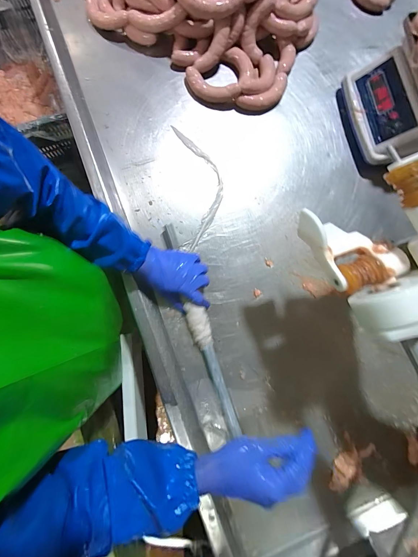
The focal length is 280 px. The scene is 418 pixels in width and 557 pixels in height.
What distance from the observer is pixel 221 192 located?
612 mm

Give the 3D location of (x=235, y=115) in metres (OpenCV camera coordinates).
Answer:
(0.060, -0.402, 0.623)

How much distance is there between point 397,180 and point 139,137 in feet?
1.645

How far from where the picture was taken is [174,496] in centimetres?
39.3

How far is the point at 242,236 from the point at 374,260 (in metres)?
0.273

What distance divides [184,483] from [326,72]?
87.1 cm

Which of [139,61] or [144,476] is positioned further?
[139,61]

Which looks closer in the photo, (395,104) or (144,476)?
(144,476)

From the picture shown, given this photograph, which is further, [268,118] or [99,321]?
[268,118]

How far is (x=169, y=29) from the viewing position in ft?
1.841

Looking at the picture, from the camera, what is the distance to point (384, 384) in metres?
0.642

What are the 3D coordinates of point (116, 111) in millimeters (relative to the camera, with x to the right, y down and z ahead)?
(-224, -407, 582)

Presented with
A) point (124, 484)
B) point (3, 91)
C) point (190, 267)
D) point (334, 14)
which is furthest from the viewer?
point (3, 91)

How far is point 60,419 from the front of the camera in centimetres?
35.3

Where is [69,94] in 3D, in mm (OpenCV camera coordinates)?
(-335, -444, 560)

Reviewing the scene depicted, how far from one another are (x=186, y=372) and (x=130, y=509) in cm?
23.0

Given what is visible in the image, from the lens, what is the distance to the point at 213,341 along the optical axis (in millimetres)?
585

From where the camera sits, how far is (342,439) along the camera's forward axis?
62.2 centimetres

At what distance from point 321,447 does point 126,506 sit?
15.44 inches

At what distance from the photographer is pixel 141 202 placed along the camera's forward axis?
1.910ft

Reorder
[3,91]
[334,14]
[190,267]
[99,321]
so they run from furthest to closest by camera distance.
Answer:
[3,91] > [334,14] > [190,267] > [99,321]

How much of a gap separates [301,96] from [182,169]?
0.358m

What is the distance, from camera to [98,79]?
1.897ft
